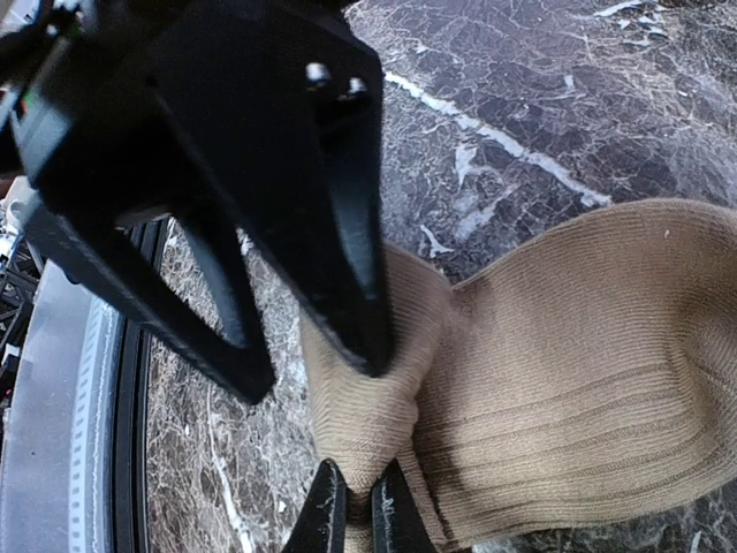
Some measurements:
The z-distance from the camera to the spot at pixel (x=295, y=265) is 7 centimeters.
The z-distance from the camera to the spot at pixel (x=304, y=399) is 14 centimeters.
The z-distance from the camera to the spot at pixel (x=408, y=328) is 10 centimeters.
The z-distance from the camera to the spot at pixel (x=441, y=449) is 9 centimeters.
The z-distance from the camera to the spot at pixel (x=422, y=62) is 18 centimeters.
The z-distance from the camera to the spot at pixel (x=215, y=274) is 10 centimeters.
